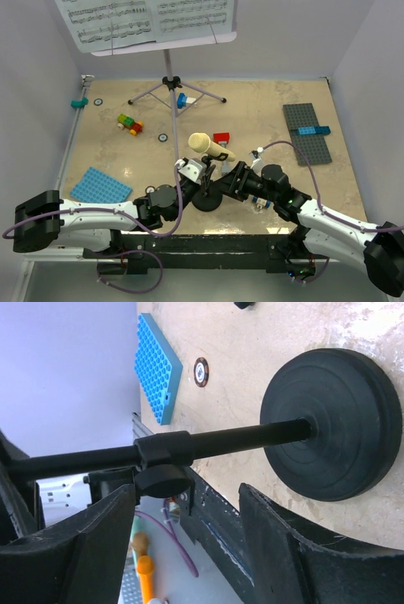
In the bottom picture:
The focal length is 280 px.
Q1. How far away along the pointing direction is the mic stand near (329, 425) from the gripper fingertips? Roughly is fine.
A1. Something like 6 centimetres.

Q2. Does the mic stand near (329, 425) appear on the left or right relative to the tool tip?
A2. The answer is right.

